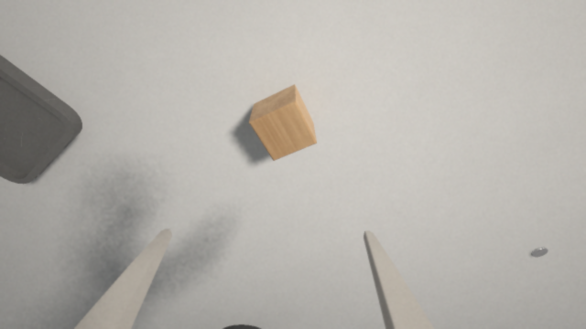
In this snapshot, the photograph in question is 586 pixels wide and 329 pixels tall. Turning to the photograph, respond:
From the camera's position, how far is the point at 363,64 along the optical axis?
0.665ft

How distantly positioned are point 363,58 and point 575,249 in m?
0.39

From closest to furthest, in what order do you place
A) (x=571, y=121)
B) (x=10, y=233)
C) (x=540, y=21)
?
(x=540, y=21)
(x=571, y=121)
(x=10, y=233)

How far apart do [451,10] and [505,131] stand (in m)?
0.12

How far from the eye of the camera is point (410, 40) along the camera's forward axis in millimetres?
194

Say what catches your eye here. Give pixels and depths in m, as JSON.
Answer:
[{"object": "coin", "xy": [539, 251], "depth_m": 0.339}, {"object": "cube", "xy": [283, 123], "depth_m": 0.189}]

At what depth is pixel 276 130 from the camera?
19.2 cm

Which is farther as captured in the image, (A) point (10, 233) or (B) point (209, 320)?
(B) point (209, 320)

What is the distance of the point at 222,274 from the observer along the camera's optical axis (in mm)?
362

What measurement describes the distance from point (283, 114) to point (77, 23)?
0.16 m

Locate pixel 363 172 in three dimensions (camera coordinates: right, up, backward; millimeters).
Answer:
(70, -8, -263)

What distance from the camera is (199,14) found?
0.597 ft

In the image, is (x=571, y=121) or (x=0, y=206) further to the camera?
(x=0, y=206)

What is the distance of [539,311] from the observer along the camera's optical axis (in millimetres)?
434

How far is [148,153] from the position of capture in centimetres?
24.7

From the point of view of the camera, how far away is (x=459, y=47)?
19.7 cm

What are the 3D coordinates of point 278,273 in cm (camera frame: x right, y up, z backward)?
(-1.9, -15.0, -36.2)

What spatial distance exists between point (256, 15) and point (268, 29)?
1.2 centimetres
